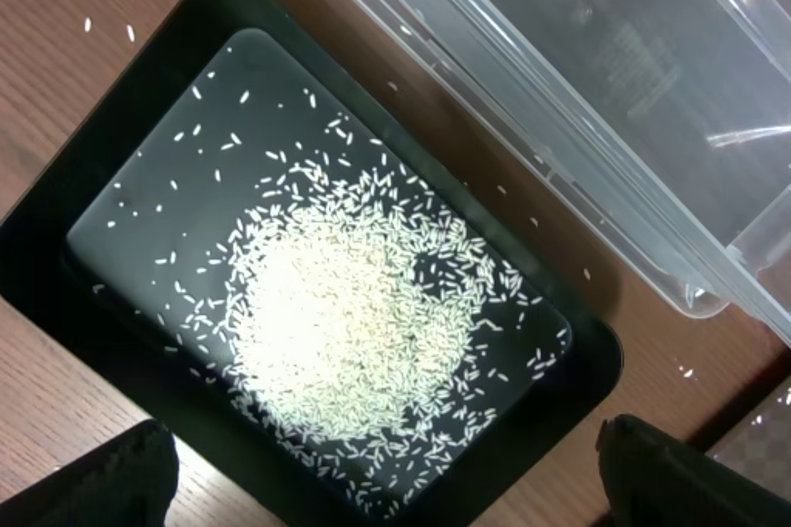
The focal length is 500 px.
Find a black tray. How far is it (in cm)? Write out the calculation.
Pixel: (42, 280)
Edges: (96, 108), (498, 495)
Span in pixels = sqrt((498 - 96)^2 + (495 - 108)^2) = 558 px
True span ≈ 27.9 cm
Depth = focal length * true span / span in pixels = 500 * 27.9 / 558 = 25.0 cm
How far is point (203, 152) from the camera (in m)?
0.262
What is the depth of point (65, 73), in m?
0.257
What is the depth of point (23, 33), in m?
0.253
